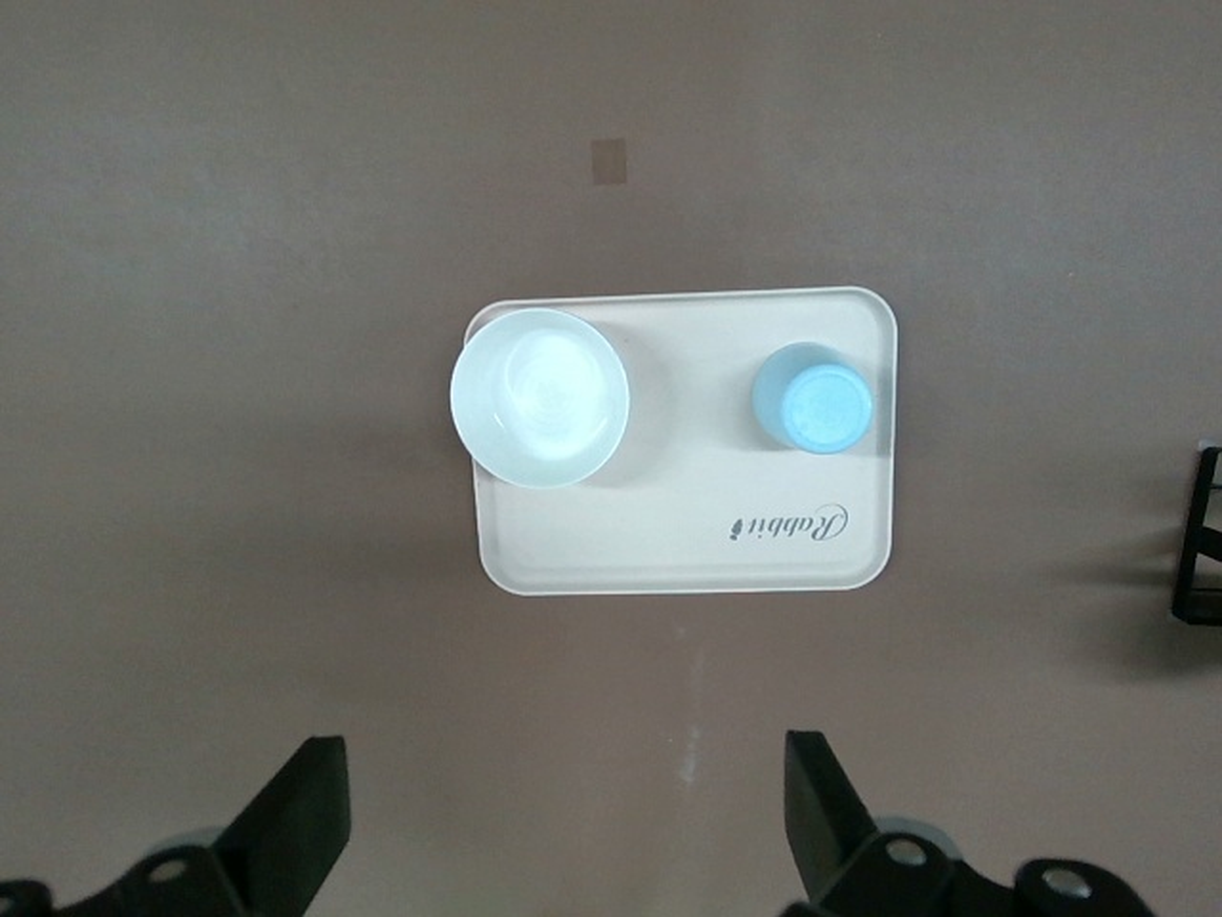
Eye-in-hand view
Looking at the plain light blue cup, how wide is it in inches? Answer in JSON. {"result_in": 2.3}
